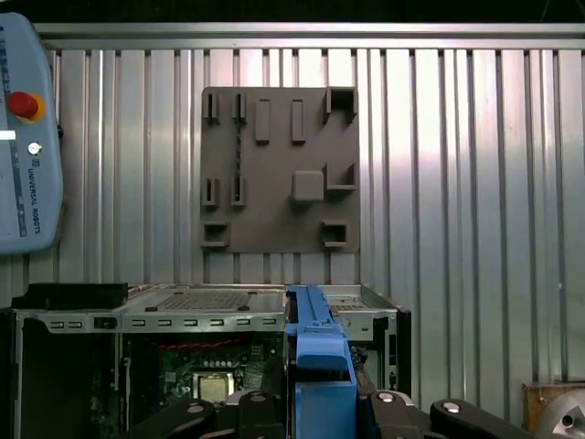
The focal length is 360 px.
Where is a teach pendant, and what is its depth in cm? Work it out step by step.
Pixel: (27, 137)
Opposite edges: (31, 24), (31, 251)
Apparent span = 251 - 24 = 227 px
Physical span: about 28.1 cm
Depth = focal length * physical span / apparent span = 360 * 28.1 / 227 = 44.6 cm
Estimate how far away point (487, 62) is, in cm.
48.9
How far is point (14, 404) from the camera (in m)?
0.302
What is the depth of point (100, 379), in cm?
45.0
